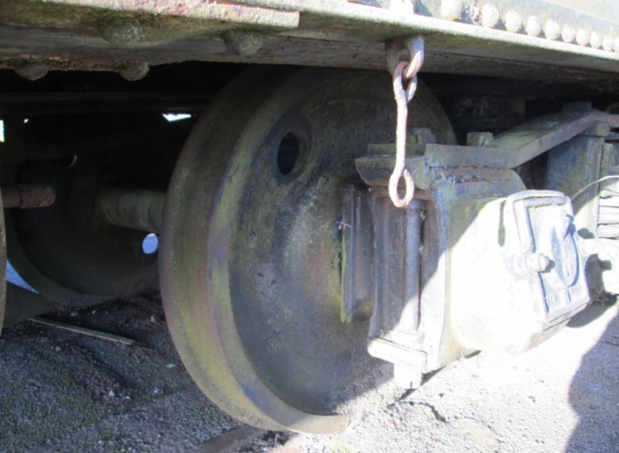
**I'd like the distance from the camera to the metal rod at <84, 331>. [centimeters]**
328.3

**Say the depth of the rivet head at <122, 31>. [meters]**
1.437

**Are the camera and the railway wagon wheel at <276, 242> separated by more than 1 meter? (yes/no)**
yes

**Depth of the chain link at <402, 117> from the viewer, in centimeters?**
173.6

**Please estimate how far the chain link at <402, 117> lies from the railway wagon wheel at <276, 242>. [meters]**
0.641

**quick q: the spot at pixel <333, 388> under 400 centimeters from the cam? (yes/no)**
yes

